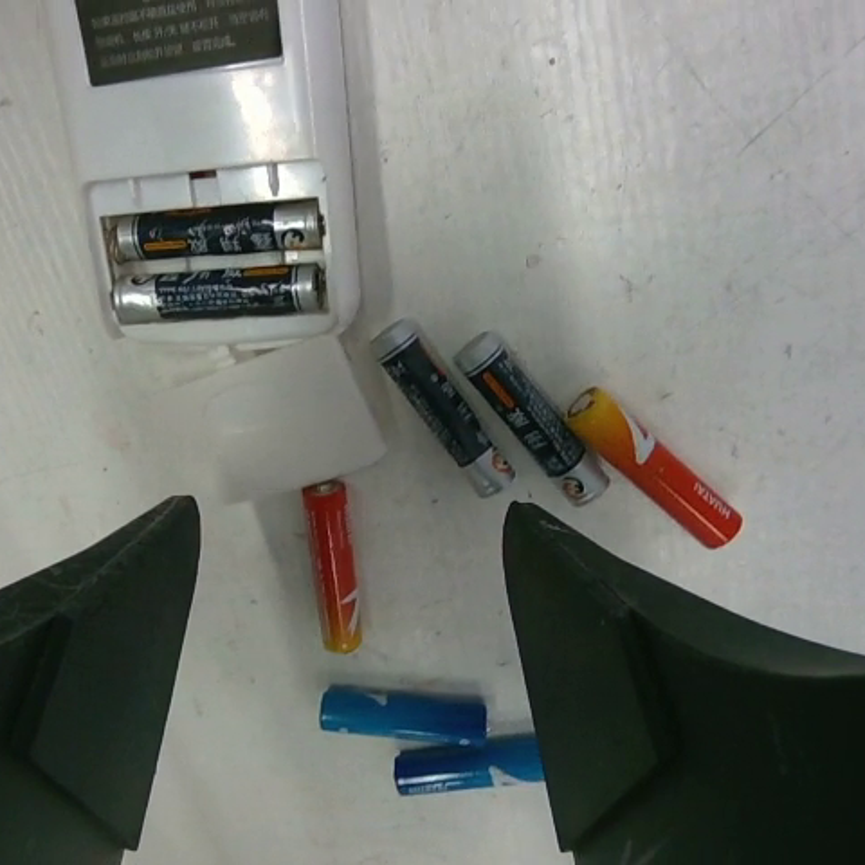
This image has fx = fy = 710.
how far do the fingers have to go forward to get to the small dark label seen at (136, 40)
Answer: ~0.052 m.
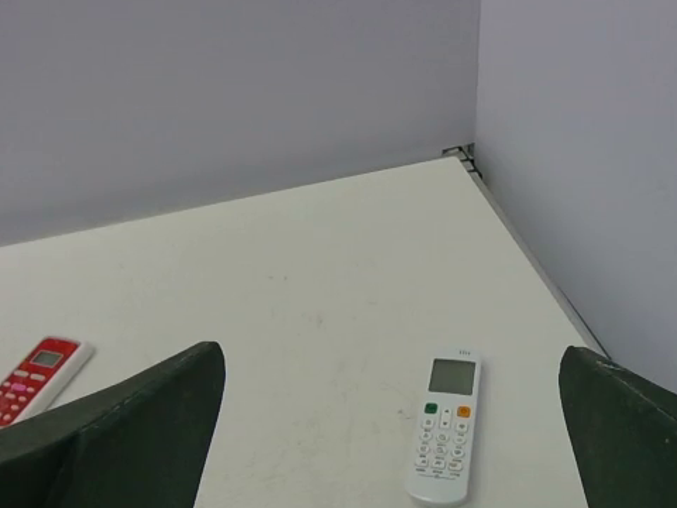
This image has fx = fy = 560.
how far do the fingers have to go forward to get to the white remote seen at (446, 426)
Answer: ~0.114 m.
